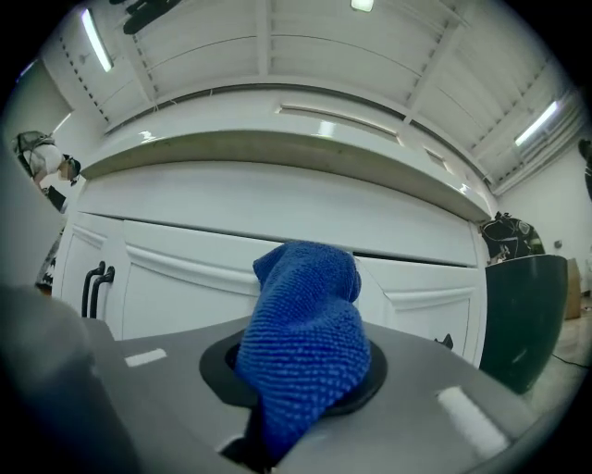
[request] How far does the camera sit from the spot at (375, 158)? Report lengths in centimetres. Roughly is fine. Tell me briefly.
[reply] Roughly 13 centimetres.
[request] Find the distance between the spot at (250, 173) and the spot at (169, 198). Report lengths in centimetres. Roughly is fine. Tell me briefly.
[reply] Estimated: 10 centimetres.
[request] What's the range from the camera to the spot at (376, 277)? Report lengths in centimetres. Roughly is fine. Tell me briefly.
[reply] 12 centimetres from the camera.
[request] Find the distance between the spot at (181, 194) and the camera. Report lengths in centimetres. Roughly is fine. Tell me briefly.
[reply] Depth: 13 centimetres.
